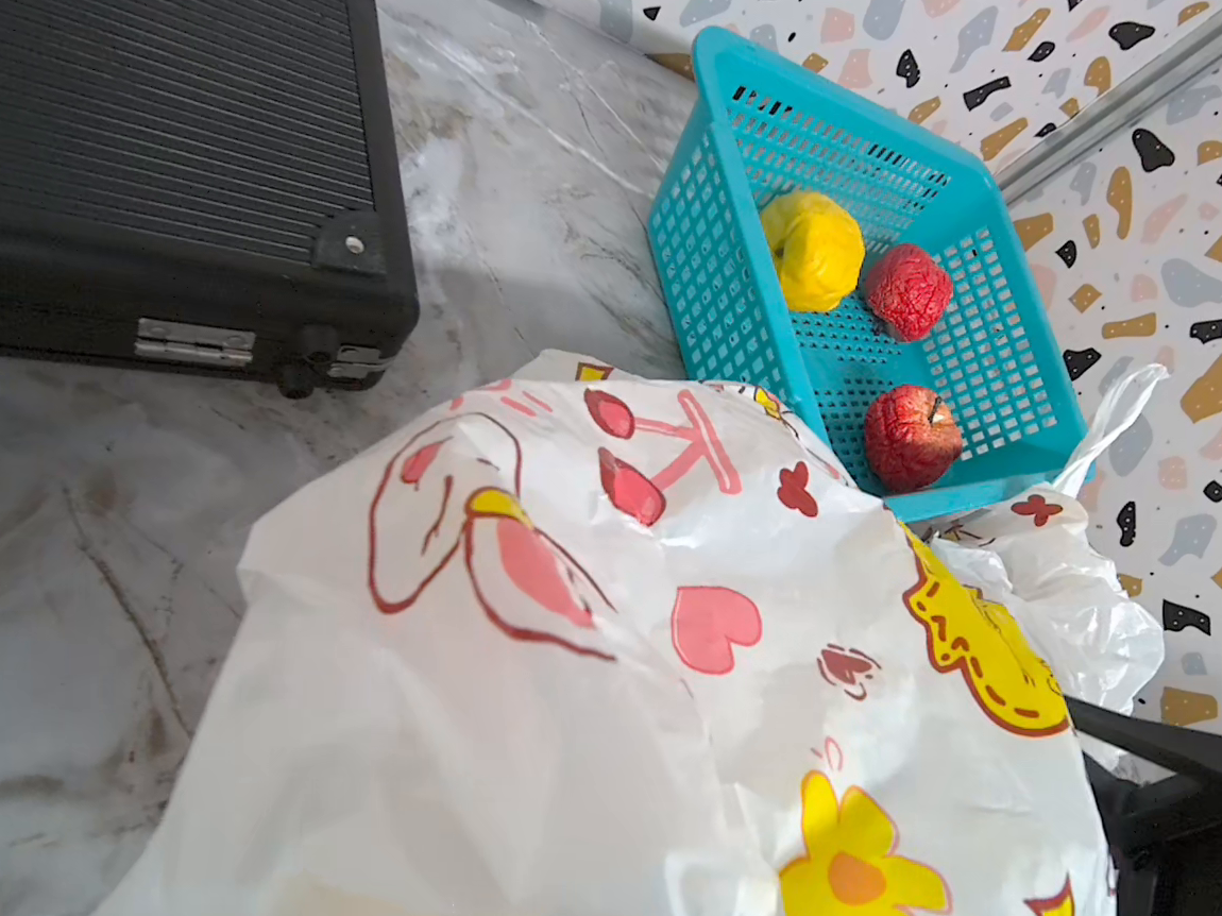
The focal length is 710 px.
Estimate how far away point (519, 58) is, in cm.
41.4
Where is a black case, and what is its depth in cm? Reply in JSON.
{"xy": [41, 117], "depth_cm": 20.3}
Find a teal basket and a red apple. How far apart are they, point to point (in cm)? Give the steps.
Teal basket: at (778, 135), depth ≈ 43.8 cm
Red apple: at (913, 427), depth ≈ 49.0 cm
Gap across the image ≈ 18.9 cm
Depth gap = 49.0 - 43.8 = 5.2 cm
Straight-line distance = sqrt(gap across the image^2 + depth gap^2) = sqrt(18.9^2 + 5.2^2) = 19.6 cm
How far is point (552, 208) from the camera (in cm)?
40.3
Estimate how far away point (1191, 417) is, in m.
0.69
